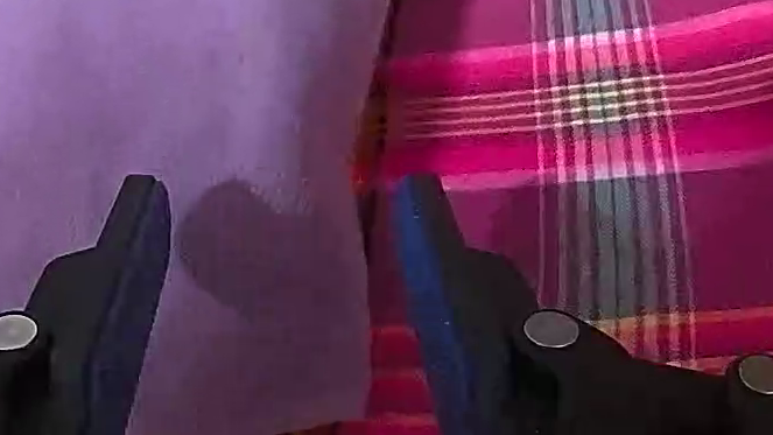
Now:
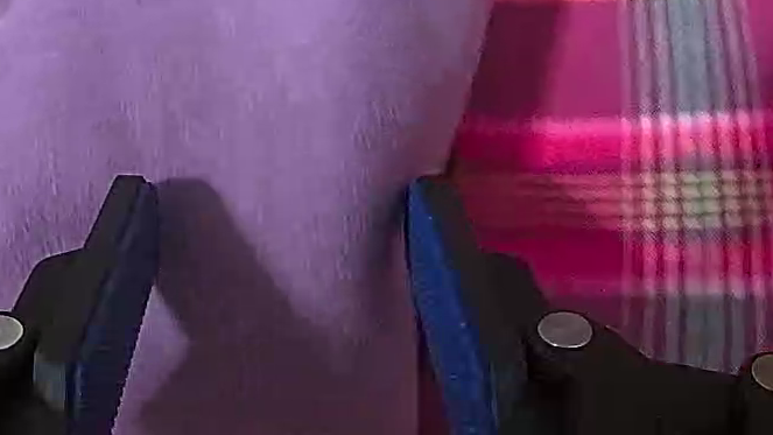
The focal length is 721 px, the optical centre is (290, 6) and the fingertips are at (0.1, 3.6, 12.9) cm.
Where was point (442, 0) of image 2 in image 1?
out of view
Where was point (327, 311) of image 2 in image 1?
[280, 232]
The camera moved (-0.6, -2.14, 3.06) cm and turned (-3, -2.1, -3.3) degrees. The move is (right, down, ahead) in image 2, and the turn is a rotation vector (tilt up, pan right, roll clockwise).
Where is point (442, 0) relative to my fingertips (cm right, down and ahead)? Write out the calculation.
Same point in image 1: out of view, so can't triangulate
Depth ≈ 14.3 cm
Right of the camera = (x - centre x) × depth / focal length = (442 - 290) × 14.3 / 721 = 3.0 cm
Down from the camera = (y - centre y) × depth / focal length = (0 - 6) × 14.3 / 721 = -0.1 cm
Offset = (right, down, depth) - fingertips = (3.0, -0.1, 14.3) - (0.1, 3.6, 12.9) = (2.9, -3.7, 1.4) cm
Between the fingers? no
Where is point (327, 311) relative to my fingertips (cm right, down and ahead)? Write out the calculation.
Same point in image 1: (280, 232)
Lens distortion: too large to triangulate
Depth ≈ 11.8 cm
Right of the camera ≈ 0.6 cm
Down from the camera ≈ 5.3 cm
Offset = (right, down, depth) - fingertips = (0.6, 5.3, 11.8) - (0.1, 3.6, 12.9) = (0.5, 1.7, -1.1) cm
Between the fingers? maybe
